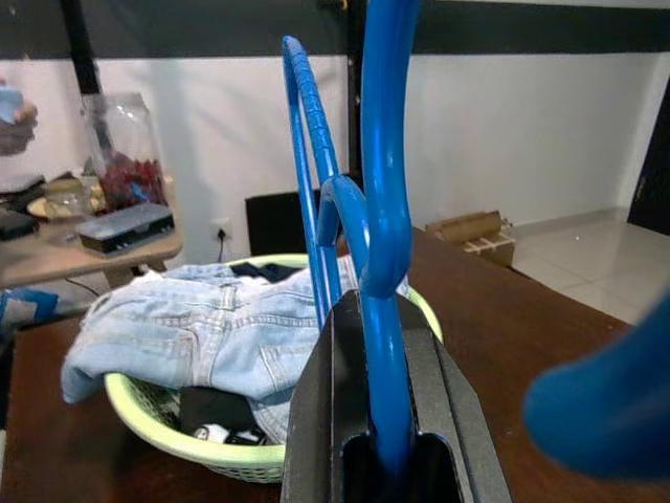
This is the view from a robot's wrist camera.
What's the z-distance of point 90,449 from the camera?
That's 371 millimetres.
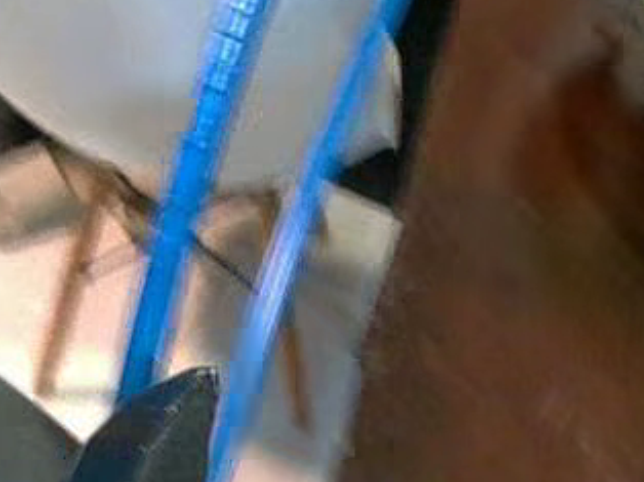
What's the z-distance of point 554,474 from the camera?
That's 315 millimetres.
